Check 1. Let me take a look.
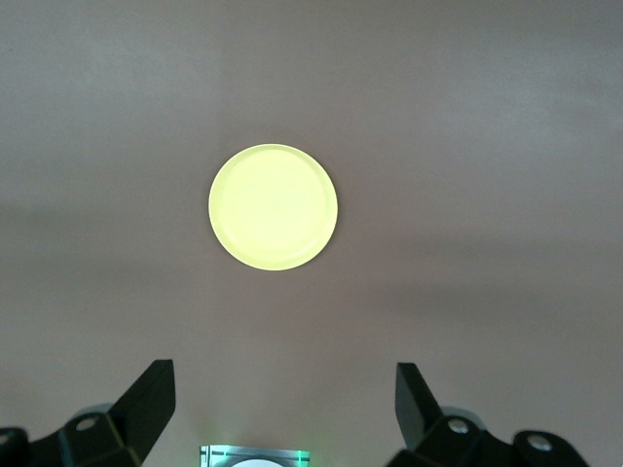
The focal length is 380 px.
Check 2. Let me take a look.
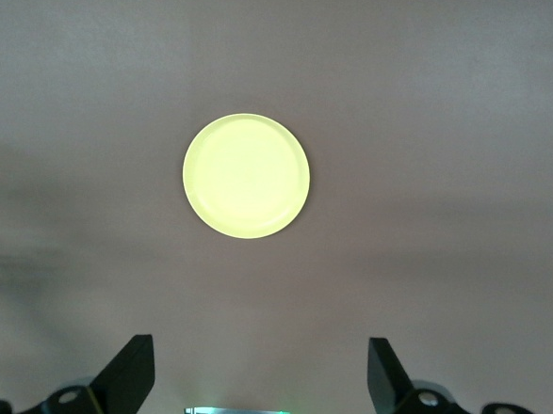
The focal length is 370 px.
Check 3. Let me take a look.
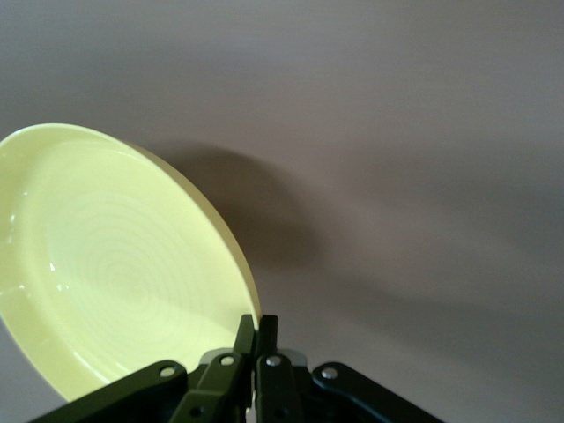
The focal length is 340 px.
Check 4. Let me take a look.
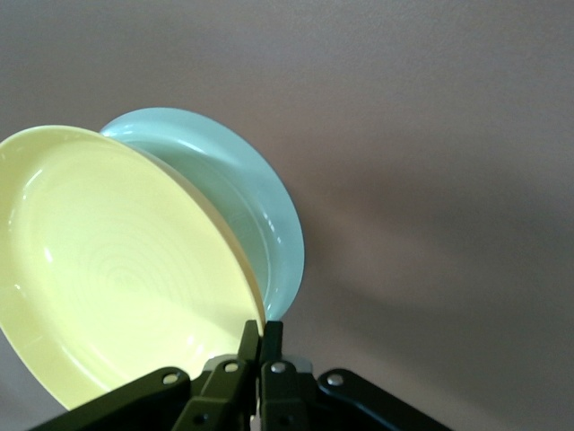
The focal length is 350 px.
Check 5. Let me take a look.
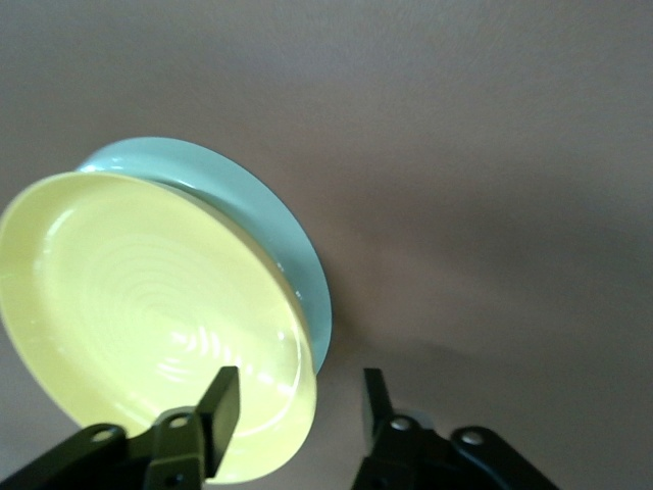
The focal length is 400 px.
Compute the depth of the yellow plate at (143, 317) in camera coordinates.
225 mm
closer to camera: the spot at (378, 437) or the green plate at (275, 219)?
the spot at (378, 437)
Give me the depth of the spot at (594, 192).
149 mm
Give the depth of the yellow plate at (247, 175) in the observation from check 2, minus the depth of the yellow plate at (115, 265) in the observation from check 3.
360 mm
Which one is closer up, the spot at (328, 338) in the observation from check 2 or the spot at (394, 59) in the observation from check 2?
the spot at (394, 59) in the observation from check 2
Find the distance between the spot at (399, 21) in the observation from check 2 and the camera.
489 mm
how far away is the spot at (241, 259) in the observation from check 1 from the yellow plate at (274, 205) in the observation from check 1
94 mm
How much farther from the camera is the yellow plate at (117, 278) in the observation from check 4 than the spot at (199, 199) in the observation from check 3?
48 mm
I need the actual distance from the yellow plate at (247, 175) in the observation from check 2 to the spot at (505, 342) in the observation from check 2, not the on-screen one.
515 mm
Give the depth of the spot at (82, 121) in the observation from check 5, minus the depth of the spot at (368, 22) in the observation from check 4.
40 mm
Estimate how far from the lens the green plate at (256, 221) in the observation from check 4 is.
210 mm
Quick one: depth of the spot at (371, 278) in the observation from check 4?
214 mm
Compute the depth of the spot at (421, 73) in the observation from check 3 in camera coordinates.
161 mm
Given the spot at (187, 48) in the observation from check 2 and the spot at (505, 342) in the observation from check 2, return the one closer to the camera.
the spot at (187, 48) in the observation from check 2
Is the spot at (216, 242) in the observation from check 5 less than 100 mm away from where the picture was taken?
no
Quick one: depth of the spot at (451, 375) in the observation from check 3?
212 mm
